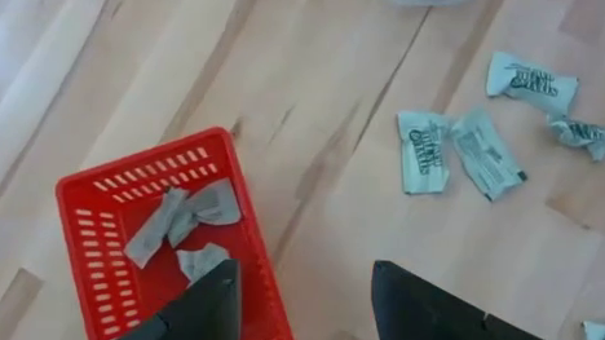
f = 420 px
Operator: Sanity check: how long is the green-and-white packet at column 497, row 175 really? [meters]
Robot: About 0.058 m, I think.
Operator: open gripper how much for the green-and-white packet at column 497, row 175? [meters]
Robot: That'd be about 0.033 m.
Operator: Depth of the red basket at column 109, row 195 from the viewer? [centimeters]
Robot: Close to 28.6 cm.
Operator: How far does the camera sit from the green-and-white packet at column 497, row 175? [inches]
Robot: I'd estimate 11.3 in.
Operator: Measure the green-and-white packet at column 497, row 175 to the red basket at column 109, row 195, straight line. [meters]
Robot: 0.266 m or so.
